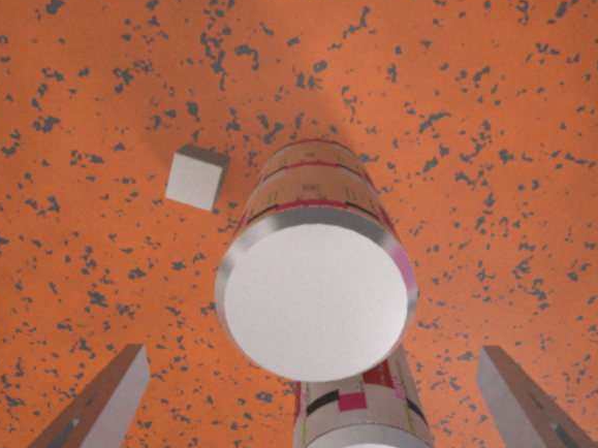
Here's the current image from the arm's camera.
Compared to point (262, 336), how much farther from the lens is the cube located at (197, 177), in mm? Answer: 81 millimeters
What's the depth of the can located at (315, 268) in this frame, in mm? Answer: 130 millimeters
Okay, point (277, 178) versus point (278, 43): which one's closer to the camera? Answer: point (277, 178)
Compare the depth of point (444, 58) and point (586, 294); which is closer to the camera? Answer: point (444, 58)
Which is closer: point (584, 386), point (327, 345)? Answer: point (327, 345)
